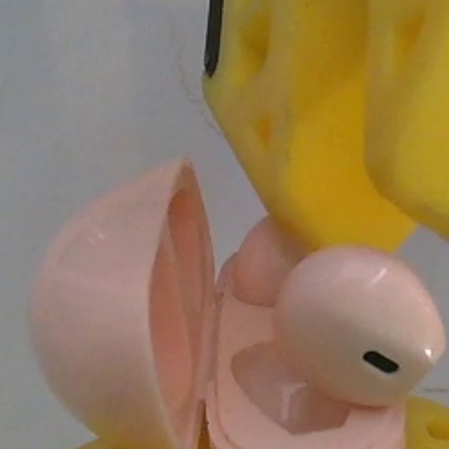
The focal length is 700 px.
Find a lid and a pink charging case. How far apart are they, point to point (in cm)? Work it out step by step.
Lid: pixel (121, 313), depth ≈ 6.2 cm
Pink charging case: pixel (142, 341), depth ≈ 6.1 cm
Offset in the image plane ≈ 0.3 cm
Depth offset = 6.2 − 6.1 = 0.1 cm
Distance = √(offset in the image plane² + depth offset²) = √(0.3² + 0.1²) = 0.3 cm
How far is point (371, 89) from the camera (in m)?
0.066
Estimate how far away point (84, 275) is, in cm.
6.6
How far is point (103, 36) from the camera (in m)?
0.471
